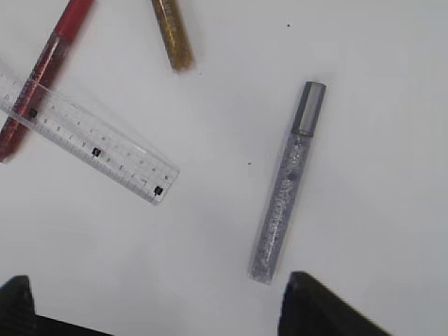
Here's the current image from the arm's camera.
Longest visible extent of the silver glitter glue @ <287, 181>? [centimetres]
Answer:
about 12.8 centimetres
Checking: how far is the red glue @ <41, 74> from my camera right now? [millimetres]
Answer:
about 310 millimetres
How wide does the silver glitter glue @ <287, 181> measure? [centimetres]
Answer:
about 1.5 centimetres
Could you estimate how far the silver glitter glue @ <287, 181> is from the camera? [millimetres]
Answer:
about 288 millimetres
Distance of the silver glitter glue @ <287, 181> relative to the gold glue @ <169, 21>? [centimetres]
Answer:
about 12.4 centimetres
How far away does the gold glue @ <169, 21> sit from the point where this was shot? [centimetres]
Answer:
about 29.0 centimetres
